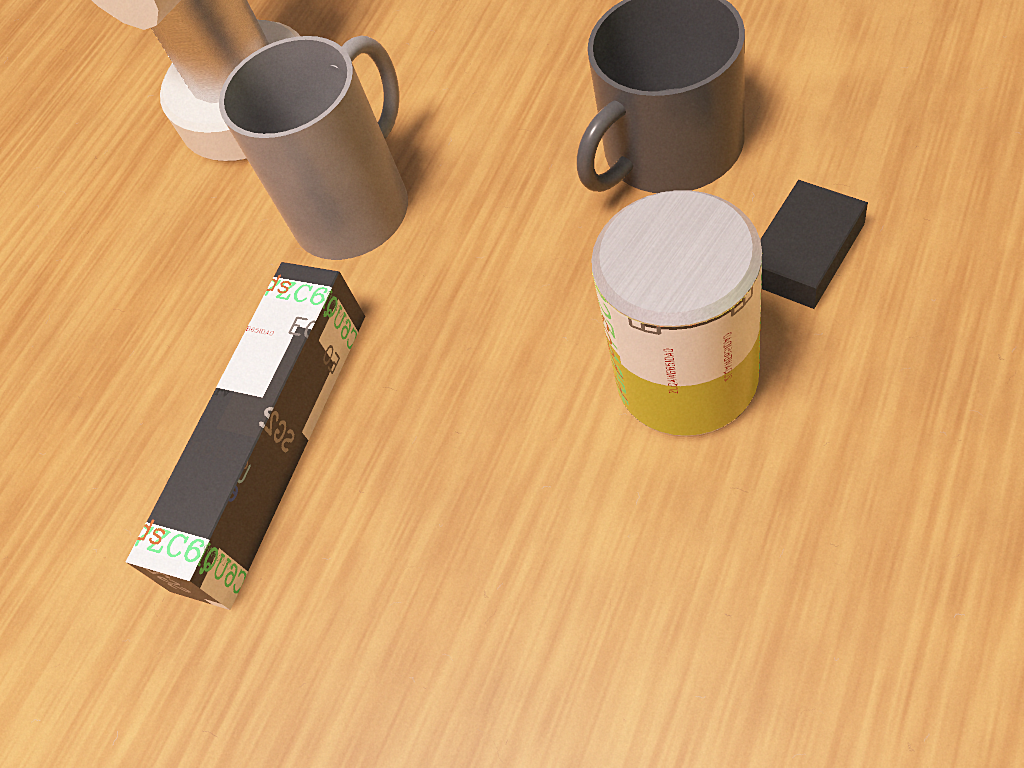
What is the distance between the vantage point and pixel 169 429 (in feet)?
1.899

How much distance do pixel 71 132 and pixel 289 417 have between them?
0.349 metres

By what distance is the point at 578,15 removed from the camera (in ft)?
2.258

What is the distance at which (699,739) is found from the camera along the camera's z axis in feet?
1.436

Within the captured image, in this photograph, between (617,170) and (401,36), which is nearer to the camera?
(617,170)

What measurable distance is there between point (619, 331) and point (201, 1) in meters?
0.347

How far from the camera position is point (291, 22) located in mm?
746

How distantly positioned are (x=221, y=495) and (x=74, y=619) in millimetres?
117

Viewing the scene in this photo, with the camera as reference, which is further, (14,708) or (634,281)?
(14,708)

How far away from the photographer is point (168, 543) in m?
0.486

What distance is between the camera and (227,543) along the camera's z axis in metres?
0.499

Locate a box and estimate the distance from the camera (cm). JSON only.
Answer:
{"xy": [809, 242], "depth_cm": 53.2}

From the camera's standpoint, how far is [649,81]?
0.624 metres

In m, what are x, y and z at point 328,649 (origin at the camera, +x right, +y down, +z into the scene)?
(-0.090, 0.130, 0.492)

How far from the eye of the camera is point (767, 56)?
0.634m

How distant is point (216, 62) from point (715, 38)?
0.310 m

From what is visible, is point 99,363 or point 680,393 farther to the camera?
point 99,363

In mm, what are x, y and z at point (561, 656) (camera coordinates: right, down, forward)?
(23, 127, 468)
